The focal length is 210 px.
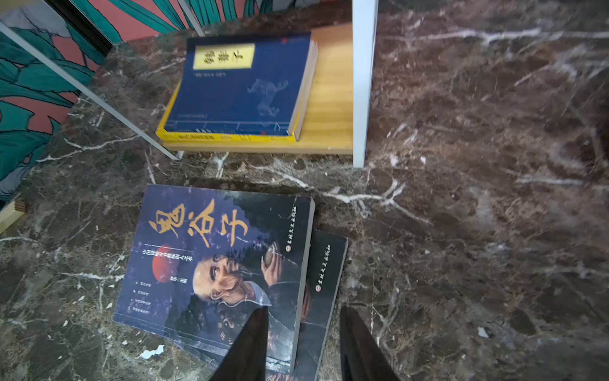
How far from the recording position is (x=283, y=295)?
0.637 ft

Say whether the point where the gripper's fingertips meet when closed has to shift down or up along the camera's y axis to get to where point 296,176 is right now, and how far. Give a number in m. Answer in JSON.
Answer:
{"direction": "up", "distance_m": 0.074}

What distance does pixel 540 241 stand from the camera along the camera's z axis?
0.189 metres

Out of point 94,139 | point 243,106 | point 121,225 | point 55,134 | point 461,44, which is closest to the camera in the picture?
point 243,106

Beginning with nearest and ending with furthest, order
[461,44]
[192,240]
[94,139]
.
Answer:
[192,240], [461,44], [94,139]

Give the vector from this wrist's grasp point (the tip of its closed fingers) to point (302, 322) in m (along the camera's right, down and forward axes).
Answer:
(0.001, 0.058, 0.101)

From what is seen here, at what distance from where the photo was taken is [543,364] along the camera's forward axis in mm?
160

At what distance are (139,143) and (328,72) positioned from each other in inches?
13.96

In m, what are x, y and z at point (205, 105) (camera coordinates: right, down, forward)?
(-0.125, -0.110, 0.278)

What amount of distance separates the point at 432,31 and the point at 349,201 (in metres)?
0.275

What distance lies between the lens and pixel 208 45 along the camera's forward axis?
11.70 inches

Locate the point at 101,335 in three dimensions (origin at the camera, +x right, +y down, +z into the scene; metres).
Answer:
(-0.247, 0.160, 0.263)

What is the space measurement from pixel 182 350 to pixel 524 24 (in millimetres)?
555

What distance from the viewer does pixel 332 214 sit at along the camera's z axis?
9.67 inches

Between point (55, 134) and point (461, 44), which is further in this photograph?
point (55, 134)

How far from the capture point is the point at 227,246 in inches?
8.87

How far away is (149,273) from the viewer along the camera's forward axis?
240 millimetres

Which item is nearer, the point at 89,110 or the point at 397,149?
the point at 397,149

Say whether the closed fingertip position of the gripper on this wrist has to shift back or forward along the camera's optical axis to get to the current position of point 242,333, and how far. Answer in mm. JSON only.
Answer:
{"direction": "back", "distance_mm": 20}

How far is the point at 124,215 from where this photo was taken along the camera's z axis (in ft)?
1.086

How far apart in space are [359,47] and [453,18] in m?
0.300

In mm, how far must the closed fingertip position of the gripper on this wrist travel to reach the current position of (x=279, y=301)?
108

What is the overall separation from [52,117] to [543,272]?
3.010 ft

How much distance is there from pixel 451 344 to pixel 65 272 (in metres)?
0.498

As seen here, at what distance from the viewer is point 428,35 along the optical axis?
31.1cm

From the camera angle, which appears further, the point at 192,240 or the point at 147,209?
the point at 147,209

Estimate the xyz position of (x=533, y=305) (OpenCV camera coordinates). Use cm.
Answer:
(19.0, 8.3, 17.4)
